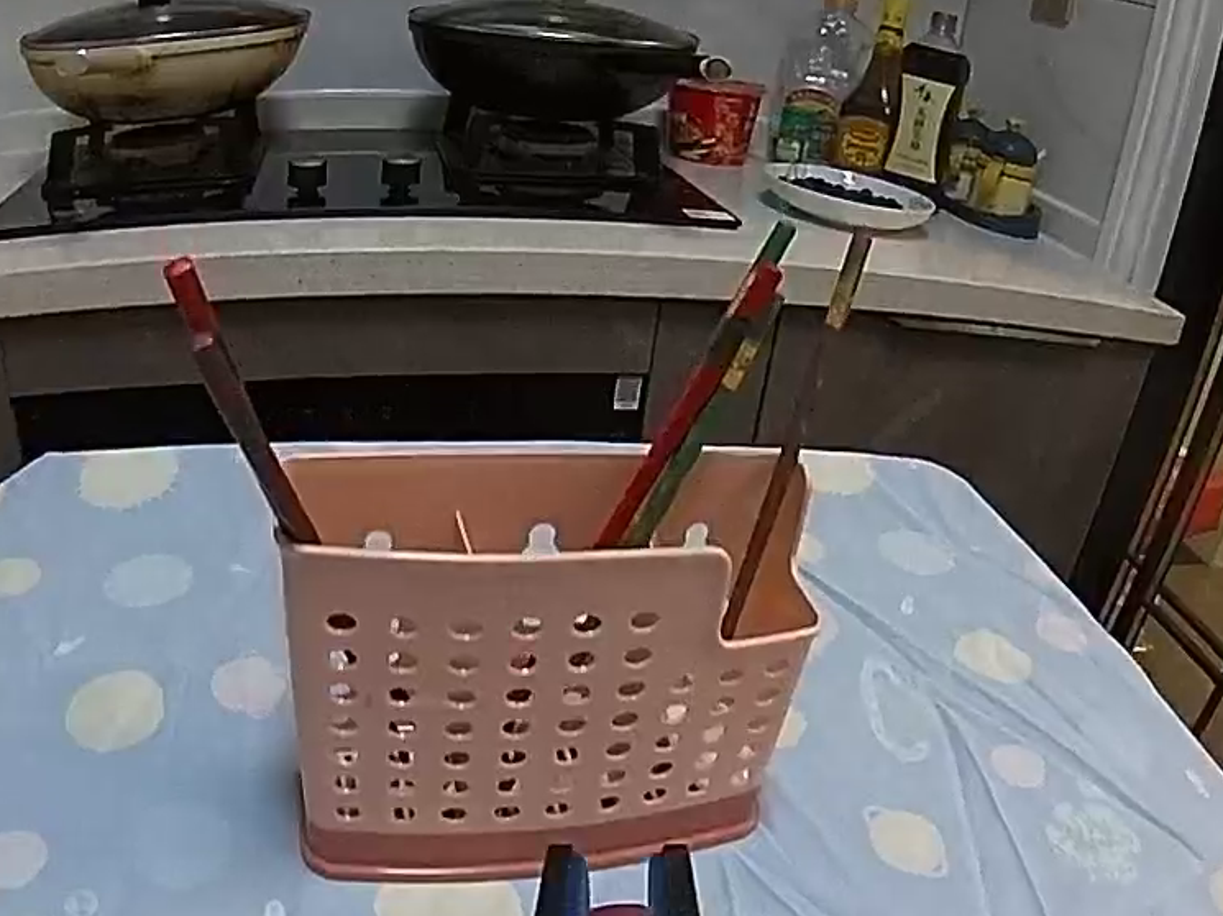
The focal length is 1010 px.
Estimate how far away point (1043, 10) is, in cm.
114.9
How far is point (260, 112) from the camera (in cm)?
116.4
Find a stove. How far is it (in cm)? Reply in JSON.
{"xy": [352, 176], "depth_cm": 96.2}
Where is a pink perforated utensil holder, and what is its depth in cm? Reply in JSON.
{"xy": [549, 693], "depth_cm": 32.8}
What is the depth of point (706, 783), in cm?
38.5
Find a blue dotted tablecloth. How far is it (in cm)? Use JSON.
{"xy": [89, 857], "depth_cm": 34.3}
